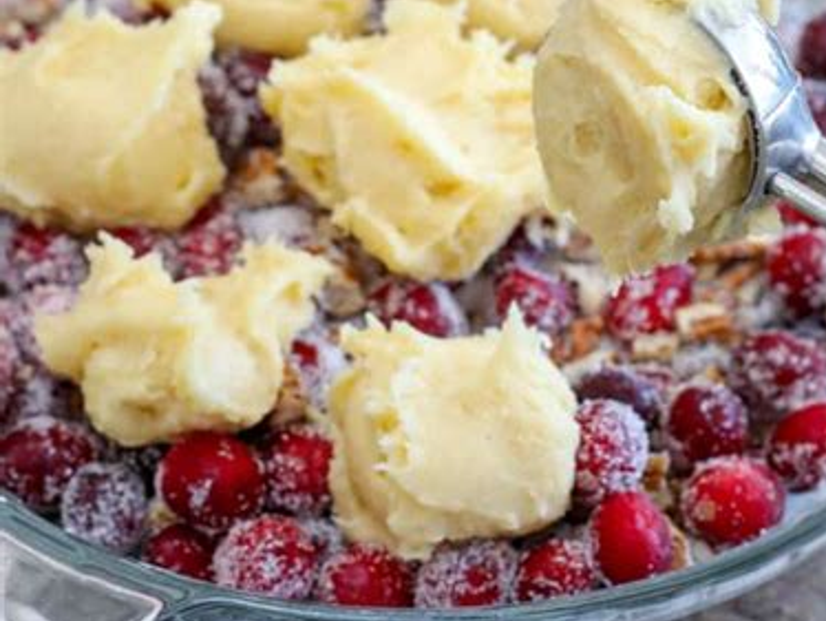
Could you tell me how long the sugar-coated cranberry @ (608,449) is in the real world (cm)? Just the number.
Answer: 2
